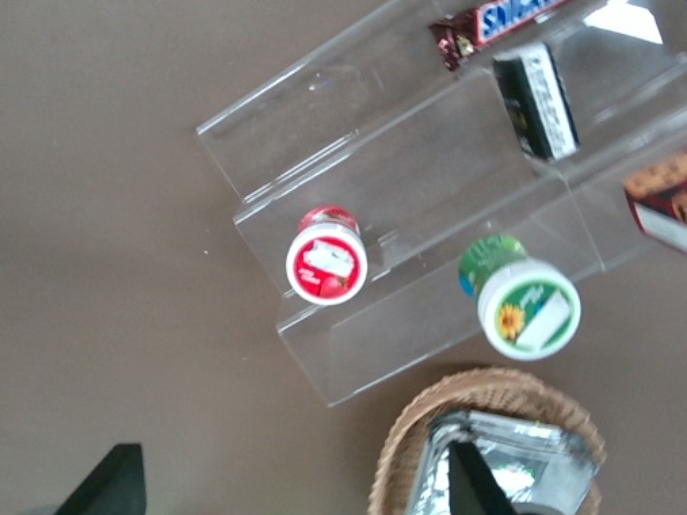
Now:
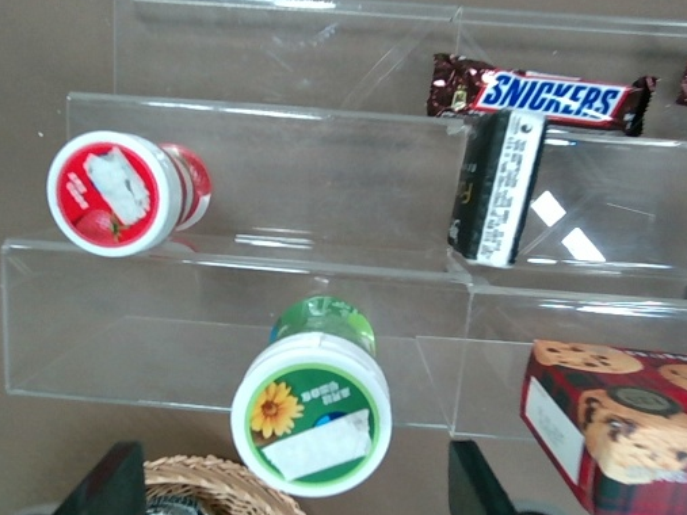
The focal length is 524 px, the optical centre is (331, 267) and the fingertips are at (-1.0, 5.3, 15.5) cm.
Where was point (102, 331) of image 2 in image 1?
[361, 341]
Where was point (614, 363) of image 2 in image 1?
[684, 169]
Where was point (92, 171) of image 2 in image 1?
[311, 261]
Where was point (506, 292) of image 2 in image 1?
[586, 165]
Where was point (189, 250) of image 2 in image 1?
[375, 265]
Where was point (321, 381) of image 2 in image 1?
[525, 291]
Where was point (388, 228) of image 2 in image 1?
[476, 166]
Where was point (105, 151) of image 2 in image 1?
[310, 246]
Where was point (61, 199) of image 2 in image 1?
[304, 287]
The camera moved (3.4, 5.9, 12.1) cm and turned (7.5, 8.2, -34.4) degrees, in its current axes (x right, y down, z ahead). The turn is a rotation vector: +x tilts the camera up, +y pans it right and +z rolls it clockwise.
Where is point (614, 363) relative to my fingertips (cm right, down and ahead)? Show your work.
Match in image 1: (684, 169)
Lens distortion: small
Without the rotation = (684, 169) rotated by (-7.5, -8.2, 34.4) degrees = (565, 419)
Disparity in y = 419 - 363 = 56 px
Pixels from centre = 419 - 267 = 152 px
Depth = (focal length * move down - pixels from centre * move ahead) / disparity = (524 * 5.9 - 152 * 12.1) / 56 = (3091.6 - 1839.2) / 56 = 1252.4 / 56 = 22.4 cm
Right of the camera: about 12.3 cm
Down from the camera: about 4.1 cm
Offset = (right, down, depth) - fingertips = (12.3, 4.1, 22.4) - (-1.0, 5.3, 15.5) = (13.3, -1.2, 6.9) cm
If I closed now, would that point be between the fingertips? no
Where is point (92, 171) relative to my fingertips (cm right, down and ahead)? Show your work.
Match in image 1: (311, 261)
Lens distortion: small
Without the rotation = (311, 261) rotated by (-7.5, -8.2, 34.4) degrees = (226, 294)
Disparity in x = 226 - 92 = 134 px
Pixels from centre = 226 - 331 = -105 px
Depth = (focal length * move right - pixels from centre * move ahead) / disparity = (524 * 3.4 - (-105) * 12.1) / 134 = (1781.6 - (-1270.5)) / 134 = 3052.1 / 134 = 22.8 cm
Right of the camera = (x - centre x) * depth / focal length = (92 - 331) * 22.8 / 524 = -10.4 cm
Down from the camera = (y - centre y) * depth / focal length = (171 - 267) * 22.8 / 524 = -4.2 cm
Offset = (right, down, depth) - fingertips = (-10.4, -4.2, 22.8) - (-1.0, 5.3, 15.5) = (-9.4, -9.5, 7.3) cm
If I closed now, would that point be between the fingertips? no
